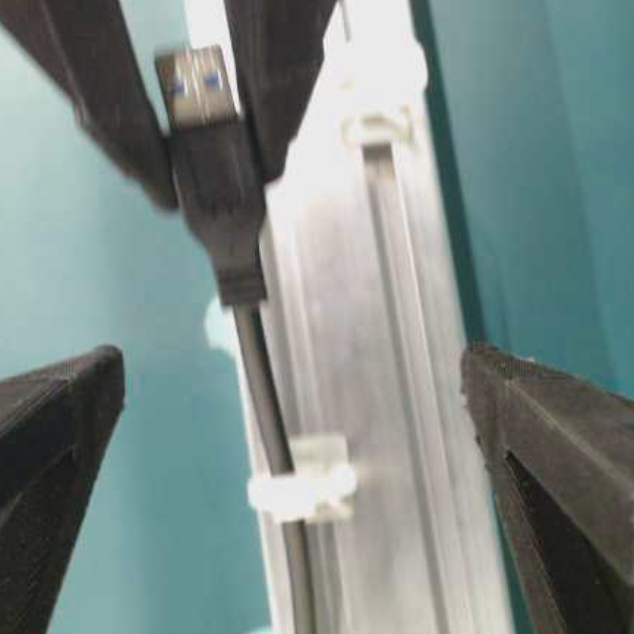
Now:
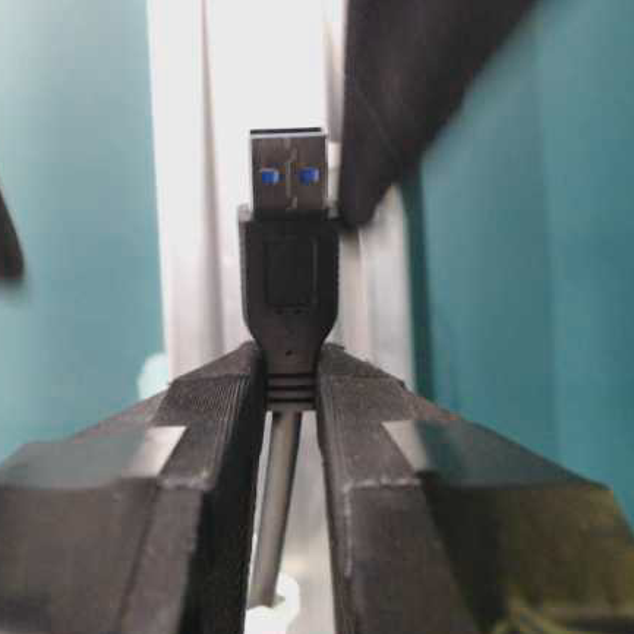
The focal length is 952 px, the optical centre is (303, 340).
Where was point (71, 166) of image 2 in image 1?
hidden
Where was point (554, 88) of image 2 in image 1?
[564, 9]
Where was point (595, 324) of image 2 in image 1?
[628, 222]
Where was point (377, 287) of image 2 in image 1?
[411, 194]
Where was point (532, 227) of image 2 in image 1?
[557, 138]
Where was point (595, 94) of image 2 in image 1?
[604, 10]
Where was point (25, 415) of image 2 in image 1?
hidden
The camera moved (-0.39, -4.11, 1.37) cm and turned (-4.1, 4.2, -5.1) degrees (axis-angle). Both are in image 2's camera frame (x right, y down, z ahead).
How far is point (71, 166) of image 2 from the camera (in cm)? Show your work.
Same point in image 1: hidden, so can't triangulate
Depth by eye ≈ 25.6 cm
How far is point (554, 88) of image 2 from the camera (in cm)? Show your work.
Same point in image 1: (564, 9)
Lens distortion: small
Corrected for the turn = (564, 9) rotated by (4.1, -4.2, 5.1) degrees = (528, -40)
Shift in y = -40 − 88 = -128 px
Pixels from centre = -40 − 340 = -380 px
Depth = (focal length × move down − pixels from centre × move ahead) / shift = (952 × (-4.11) − (-380) × 1.37) / (-128) = (-3912.72 − (-520.6)) / (-128) = -3392.12 / (-128) = 26.5 cm
